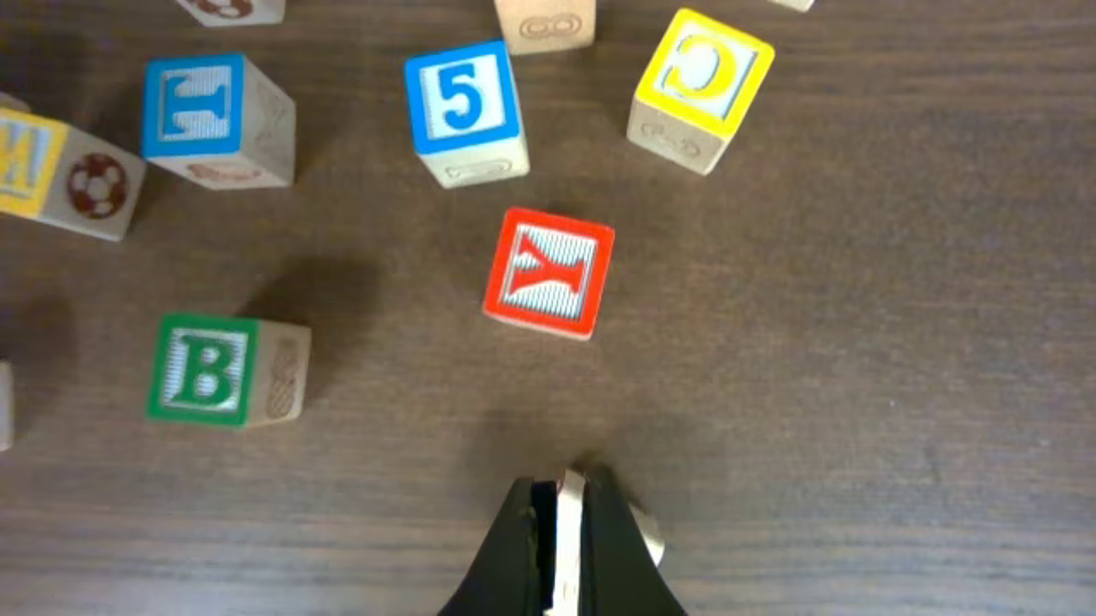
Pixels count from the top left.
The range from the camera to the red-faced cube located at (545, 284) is 150 mm.
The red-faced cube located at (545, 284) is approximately 30 mm in width.
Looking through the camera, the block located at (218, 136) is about 161 mm away.
